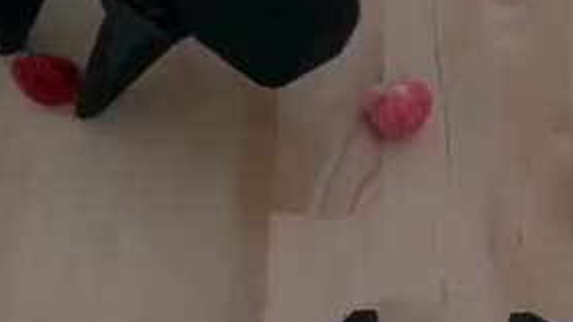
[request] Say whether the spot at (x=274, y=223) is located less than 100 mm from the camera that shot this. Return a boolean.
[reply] False
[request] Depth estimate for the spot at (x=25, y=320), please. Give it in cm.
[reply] About 25.5 cm
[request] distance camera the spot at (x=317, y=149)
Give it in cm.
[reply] About 28.8 cm
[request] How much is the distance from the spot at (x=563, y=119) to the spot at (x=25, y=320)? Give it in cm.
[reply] About 24.4 cm
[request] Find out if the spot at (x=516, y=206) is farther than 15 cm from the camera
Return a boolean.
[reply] True
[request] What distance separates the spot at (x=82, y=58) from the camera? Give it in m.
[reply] About 0.302 m
